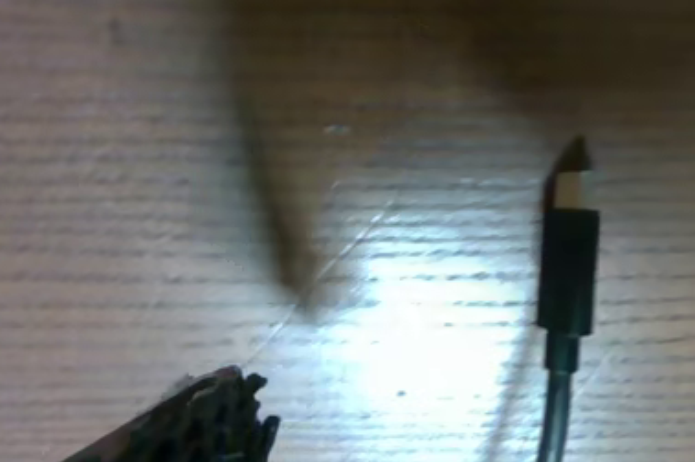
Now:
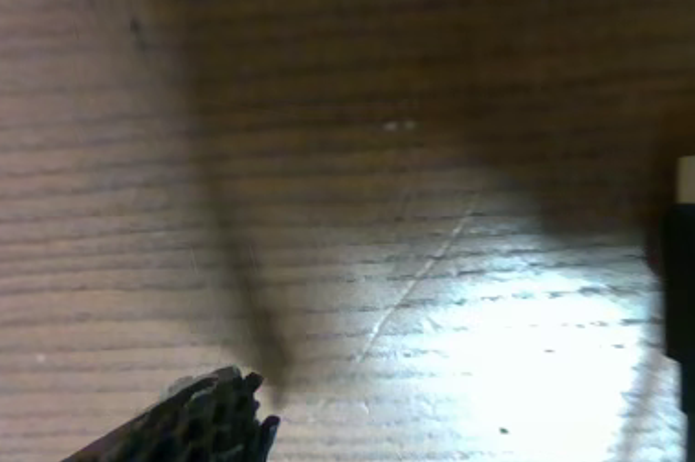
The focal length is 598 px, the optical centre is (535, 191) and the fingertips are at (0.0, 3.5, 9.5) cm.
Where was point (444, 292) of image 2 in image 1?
[360, 270]
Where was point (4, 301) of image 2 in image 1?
out of view
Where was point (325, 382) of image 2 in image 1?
[247, 345]
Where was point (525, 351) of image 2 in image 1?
[424, 324]
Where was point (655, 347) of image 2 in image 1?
[532, 324]
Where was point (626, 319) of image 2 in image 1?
[509, 301]
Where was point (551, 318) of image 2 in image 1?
[447, 297]
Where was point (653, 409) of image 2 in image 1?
[528, 379]
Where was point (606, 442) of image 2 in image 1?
[487, 406]
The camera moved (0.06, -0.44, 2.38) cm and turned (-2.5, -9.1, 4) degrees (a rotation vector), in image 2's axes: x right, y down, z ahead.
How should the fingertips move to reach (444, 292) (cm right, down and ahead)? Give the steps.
Match in image 1: (360, 270)
Lens distortion: small
With the camera's turn undone = (360, 270) rotated by (2.5, 9.1, -4) degrees = (465, 250)
Shift in y = 250 − 292 = -42 px
Pixels from centre = 250 − 191 = 59 px
Depth = (focal length × move down − pixels from centre × move ahead) ÷ shift = (598 × (-0.44) − 59 × 2.38) ÷ (-42) = (-263.12 − 140.42) ÷ (-42) = -403.54 ÷ (-42) = 9.6 cm
Right of the camera = (x − centre x) × depth ÷ focal length = (444 − 535) × 9.6 ÷ 598 = -1.5 cm
Down from the camera = (y − centre y) × depth ÷ focal length = (292 − 191) × 9.6 ÷ 598 = 1.6 cm
From the fingertips = (right, down, depth) − fingertips = (-1.5, 1.6, 9.6) − (0.0, 3.5, 9.5) = (-1.5, -1.9, 0.1) cm
Between the fingers? maybe
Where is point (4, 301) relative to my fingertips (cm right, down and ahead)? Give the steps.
Match in image 1: out of view, so can't triangulate
Depth ≈ 9.9 cm
Right of the camera = (x − centre x) × depth ÷ focal length = (4 − 535) × 9.9 ÷ 598 = -8.8 cm
Down from the camera = (y − centre y) × depth ÷ focal length = (301 − 191) × 9.9 ÷ 598 = 1.8 cm
From the fingertips = (right, down, depth) − fingertips = (-8.8, 1.8, 9.9) − (0.0, 3.5, 9.5) = (-8.8, -1.7, 0.4) cm
Between the fingers? no
